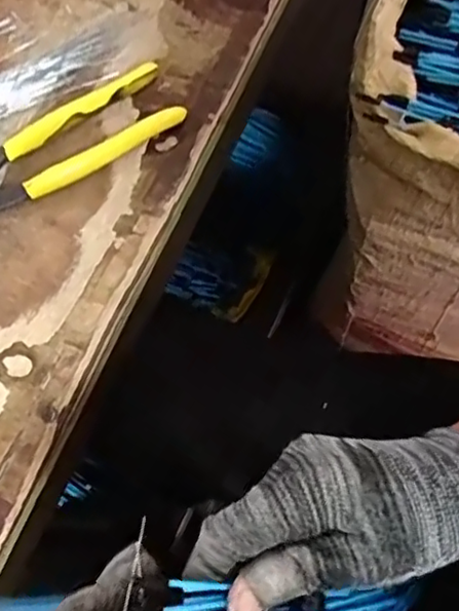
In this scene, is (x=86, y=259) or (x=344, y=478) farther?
(x=86, y=259)

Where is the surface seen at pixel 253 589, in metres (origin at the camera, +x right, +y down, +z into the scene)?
(0.009, 0.114, 0.252)

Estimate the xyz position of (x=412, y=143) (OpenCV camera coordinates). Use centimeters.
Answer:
(13.6, -11.9, 50.2)

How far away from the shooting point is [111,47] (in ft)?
1.489

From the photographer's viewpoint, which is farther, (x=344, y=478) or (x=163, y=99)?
(x=163, y=99)

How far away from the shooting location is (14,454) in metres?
0.368

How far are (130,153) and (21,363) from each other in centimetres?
14.8

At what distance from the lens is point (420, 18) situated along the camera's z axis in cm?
54.1

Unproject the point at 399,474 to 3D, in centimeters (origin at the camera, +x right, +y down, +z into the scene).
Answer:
(7.1, 7.1, 26.6)

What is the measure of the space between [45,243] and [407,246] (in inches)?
14.23

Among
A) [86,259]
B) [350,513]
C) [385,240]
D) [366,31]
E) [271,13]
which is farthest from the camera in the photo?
[385,240]

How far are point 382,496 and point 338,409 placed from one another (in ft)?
0.668

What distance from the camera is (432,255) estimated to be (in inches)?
24.95

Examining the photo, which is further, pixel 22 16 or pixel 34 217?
pixel 22 16

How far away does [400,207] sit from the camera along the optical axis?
1.939 ft

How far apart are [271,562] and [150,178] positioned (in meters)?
0.250

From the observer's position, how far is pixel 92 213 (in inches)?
16.39

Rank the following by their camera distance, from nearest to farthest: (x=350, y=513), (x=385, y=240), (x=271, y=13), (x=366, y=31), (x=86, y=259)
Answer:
1. (x=350, y=513)
2. (x=86, y=259)
3. (x=271, y=13)
4. (x=366, y=31)
5. (x=385, y=240)

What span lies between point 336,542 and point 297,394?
21.0cm

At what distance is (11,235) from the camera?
0.419 m

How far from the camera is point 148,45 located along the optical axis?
0.452 metres

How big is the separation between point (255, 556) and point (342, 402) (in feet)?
0.711

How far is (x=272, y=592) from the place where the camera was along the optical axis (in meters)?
0.252
